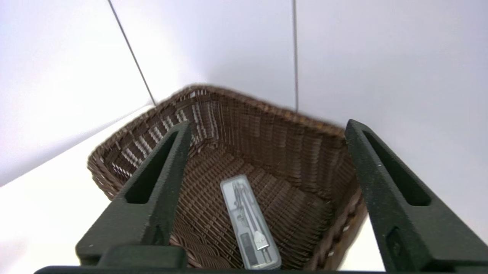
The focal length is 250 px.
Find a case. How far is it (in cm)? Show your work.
Pixel: (250, 224)
Edge pixels: (233, 229), (265, 220)
Size in the image = sqrt((265 - 233)^2 + (229 - 220)^2) = 33 px
Actual size ≈ 3.7 cm
Depth = focal length * actual size / size in the image = 250 * 3.7 / 33 = 28.0 cm
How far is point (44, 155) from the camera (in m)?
0.482
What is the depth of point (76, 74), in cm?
46.5
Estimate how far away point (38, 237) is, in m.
0.339
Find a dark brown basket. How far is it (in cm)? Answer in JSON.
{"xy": [267, 133], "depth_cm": 33.0}
